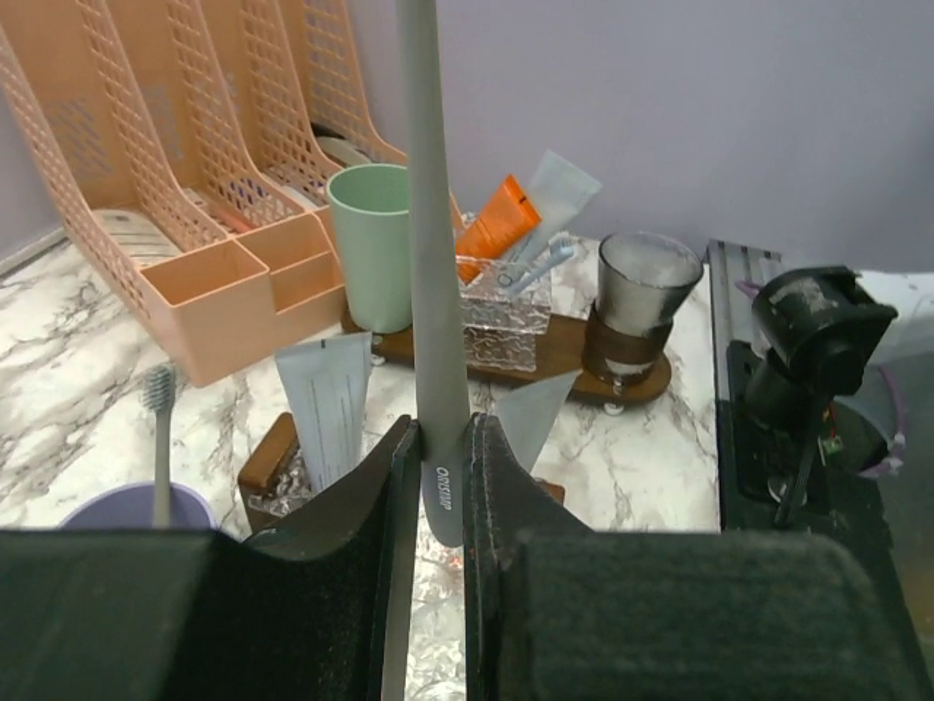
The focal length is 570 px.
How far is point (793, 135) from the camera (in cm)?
63.7
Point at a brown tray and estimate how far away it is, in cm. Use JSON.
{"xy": [559, 346], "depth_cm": 52.7}
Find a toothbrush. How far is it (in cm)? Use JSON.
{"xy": [161, 380], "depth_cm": 26.6}
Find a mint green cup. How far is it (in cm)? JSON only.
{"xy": [368, 196], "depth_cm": 49.4}
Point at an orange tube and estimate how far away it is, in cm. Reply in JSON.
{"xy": [511, 215], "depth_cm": 44.8}
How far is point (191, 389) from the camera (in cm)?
48.2
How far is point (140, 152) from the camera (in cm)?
58.4
